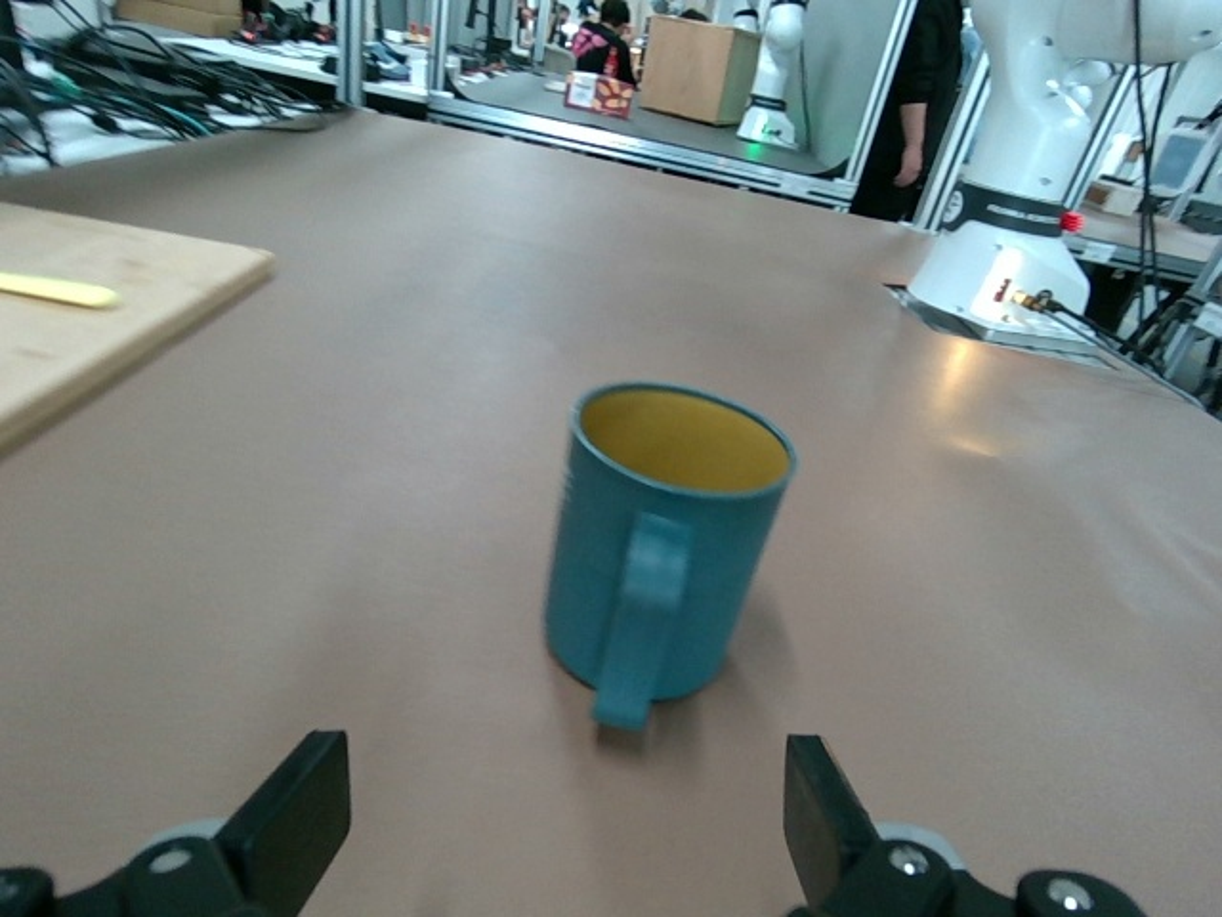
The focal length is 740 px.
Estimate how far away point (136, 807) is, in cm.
20.4
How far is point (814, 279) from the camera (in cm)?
93.9
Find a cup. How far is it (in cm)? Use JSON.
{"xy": [659, 612], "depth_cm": 22.0}
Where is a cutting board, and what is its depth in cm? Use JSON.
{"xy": [62, 352], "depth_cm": 38.2}
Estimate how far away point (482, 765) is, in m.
0.237
